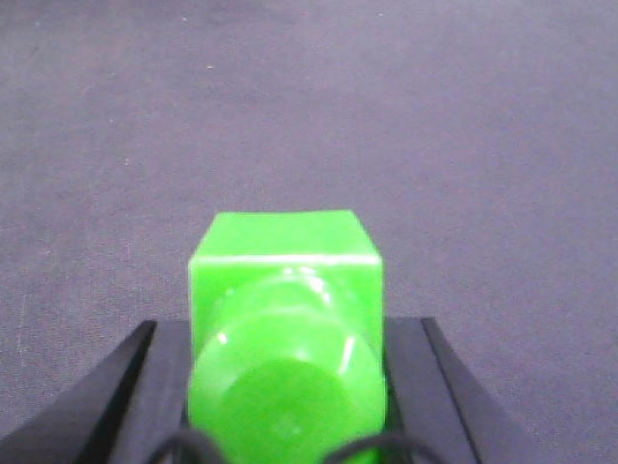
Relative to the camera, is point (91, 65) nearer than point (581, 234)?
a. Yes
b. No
b
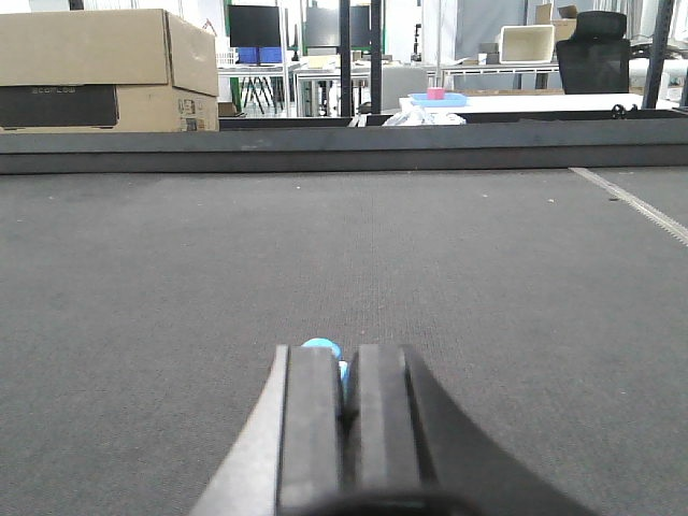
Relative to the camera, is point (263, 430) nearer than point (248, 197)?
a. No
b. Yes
b
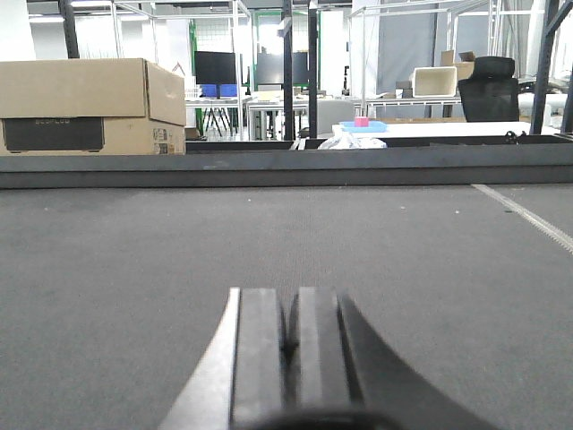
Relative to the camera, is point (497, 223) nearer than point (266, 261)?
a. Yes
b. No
b
